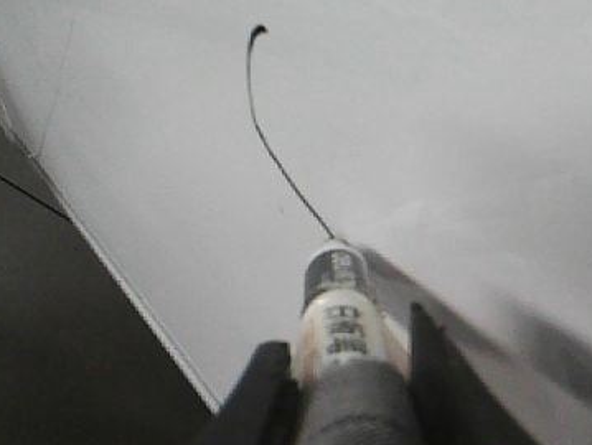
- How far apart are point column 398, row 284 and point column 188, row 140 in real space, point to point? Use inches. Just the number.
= 4.7
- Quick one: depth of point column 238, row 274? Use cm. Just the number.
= 30.8
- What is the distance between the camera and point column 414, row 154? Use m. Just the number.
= 0.157
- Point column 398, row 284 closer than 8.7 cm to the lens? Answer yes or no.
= no
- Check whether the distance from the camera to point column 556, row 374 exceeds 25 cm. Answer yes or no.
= no
